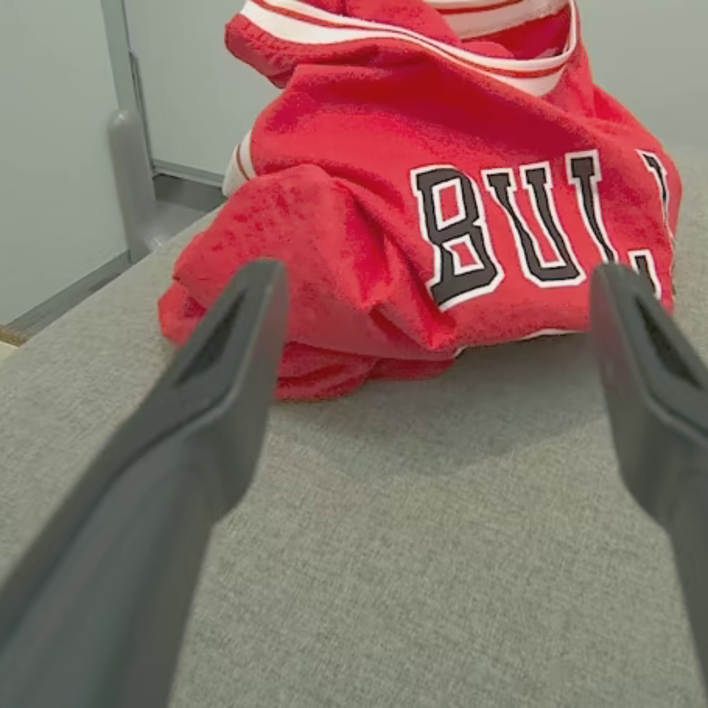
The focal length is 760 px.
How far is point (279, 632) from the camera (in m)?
0.211
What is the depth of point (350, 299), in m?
0.223
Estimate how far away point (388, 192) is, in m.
0.256
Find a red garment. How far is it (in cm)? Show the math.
Location: (448, 175)
Edge pixels: (230, 166), (678, 208)
Size in pixels = sqrt((678 - 230)^2 + (208 - 166)^2) = 450 px
Physical size: about 17.1 cm
Distance from the camera = focal length * physical size / size in pixels = 760 * 17.1 / 450 = 28.9 cm
